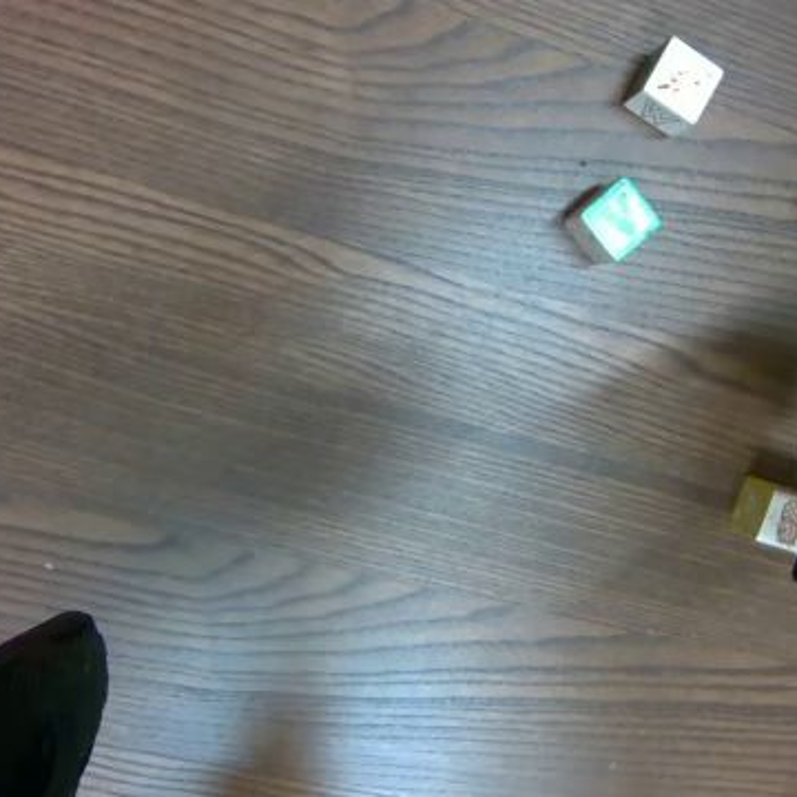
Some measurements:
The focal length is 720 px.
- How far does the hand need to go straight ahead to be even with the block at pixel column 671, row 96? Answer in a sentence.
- In the pointing direction, the distance still to close between the jaws and the block at pixel column 671, row 96 is 295 mm.
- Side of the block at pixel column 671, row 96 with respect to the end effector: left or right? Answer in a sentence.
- With the gripper as reference, the block at pixel column 671, row 96 sits to the right.
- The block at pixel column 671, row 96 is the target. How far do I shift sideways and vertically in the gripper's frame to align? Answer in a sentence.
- To line the gripper up with the block at pixel column 671, row 96 in its own frame, it should move 95 mm to the right and 52 mm up.
